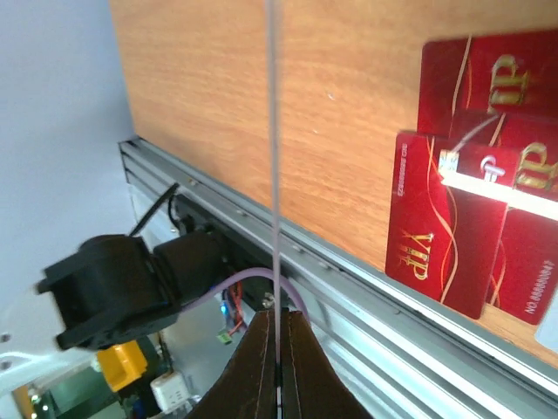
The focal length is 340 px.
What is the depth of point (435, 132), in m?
0.154
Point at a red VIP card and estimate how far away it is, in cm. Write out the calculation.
Position in the image: (499, 73)
Opposite edges: (483, 37), (490, 112)
Size in pixels = sqrt((490 - 483)^2 + (112 - 37)^2) = 75 px
Real size ≈ 2.8 cm
Distance = focal length * real size / size in pixels = 340 * 2.8 / 75 = 12.7 cm
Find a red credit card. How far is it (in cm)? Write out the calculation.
Position in the image: (445, 235)
Opposite edges: (391, 215), (500, 235)
Size in pixels = sqrt((500 - 391)^2 + (235 - 215)^2) = 111 px
Real size ≈ 5.2 cm
Distance = focal length * real size / size in pixels = 340 * 5.2 / 111 = 15.9 cm
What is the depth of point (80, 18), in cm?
46.3
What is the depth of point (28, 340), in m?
0.243
